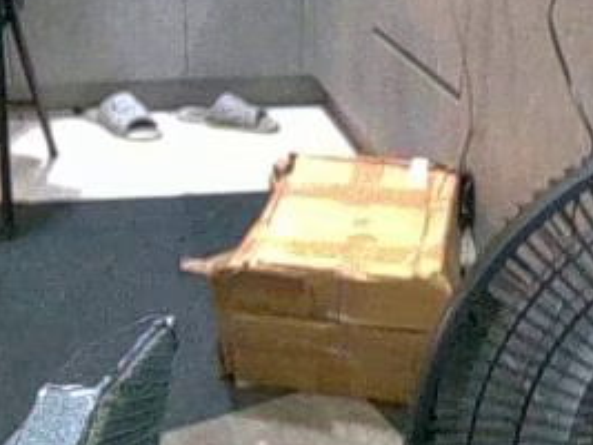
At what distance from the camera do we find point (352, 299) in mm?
1135

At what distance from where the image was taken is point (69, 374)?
0.091 meters

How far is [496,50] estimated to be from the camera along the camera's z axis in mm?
1259

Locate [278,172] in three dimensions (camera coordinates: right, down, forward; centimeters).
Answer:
(-2.6, -7.7, 140.9)

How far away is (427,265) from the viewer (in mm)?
1142

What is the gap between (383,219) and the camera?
1254mm

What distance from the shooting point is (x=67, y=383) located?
88 millimetres

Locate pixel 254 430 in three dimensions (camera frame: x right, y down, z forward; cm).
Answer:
(-5.3, 26.4, 115.2)

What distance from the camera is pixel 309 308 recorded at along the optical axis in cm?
114.8

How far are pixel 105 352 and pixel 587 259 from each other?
1.146 ft

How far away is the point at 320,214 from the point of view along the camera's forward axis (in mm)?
1264

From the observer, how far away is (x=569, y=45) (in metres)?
1.057

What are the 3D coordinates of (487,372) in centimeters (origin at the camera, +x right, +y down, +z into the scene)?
(8.9, 6.9, 41.6)

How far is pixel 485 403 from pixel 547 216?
91 millimetres
